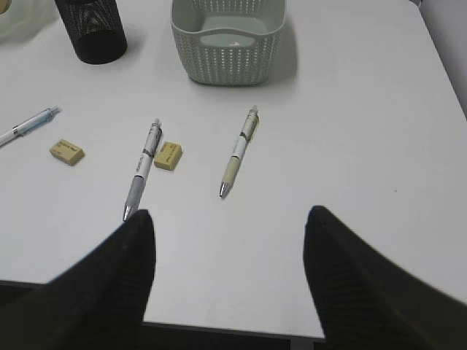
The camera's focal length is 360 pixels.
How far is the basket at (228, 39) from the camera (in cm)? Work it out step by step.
Actual span ≈ 13.2 cm
Edge pixels: (175, 42), (279, 42)
Apparent span = 279 − 175 = 104 px
Distance from the camera = focal length × actual span ÷ apparent span = 360 × 13.2 ÷ 104 = 45.7 cm
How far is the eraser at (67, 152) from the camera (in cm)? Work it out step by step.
Actual span ≈ 3.3 cm
Edge pixels: (54, 146), (79, 158)
Apparent span = √((79 − 54)² + (158 − 146)²) = 28 px
Distance from the camera = focal length × actual span ÷ apparent span = 360 × 3.3 ÷ 28 = 42.4 cm
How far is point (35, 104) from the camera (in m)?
0.477
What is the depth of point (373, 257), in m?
0.088
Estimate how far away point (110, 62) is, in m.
0.533
